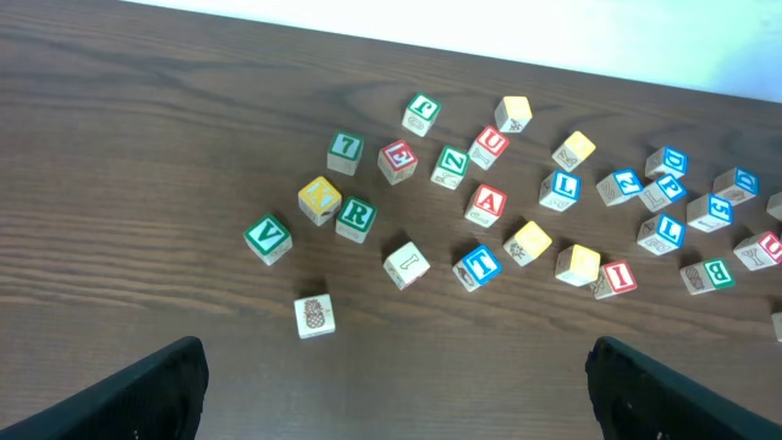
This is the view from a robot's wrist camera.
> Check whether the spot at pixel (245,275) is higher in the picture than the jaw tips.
Yes
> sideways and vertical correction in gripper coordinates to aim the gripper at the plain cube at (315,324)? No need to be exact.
Left by 6 cm, down by 15 cm
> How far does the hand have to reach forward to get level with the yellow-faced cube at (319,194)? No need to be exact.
Approx. 28 cm
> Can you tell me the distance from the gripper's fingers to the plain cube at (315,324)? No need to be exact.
Approx. 25 cm
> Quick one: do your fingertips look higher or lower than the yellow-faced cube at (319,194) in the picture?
Lower
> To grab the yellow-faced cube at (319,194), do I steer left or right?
Left
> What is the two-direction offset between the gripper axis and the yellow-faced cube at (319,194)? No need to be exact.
Left by 7 cm, down by 7 cm
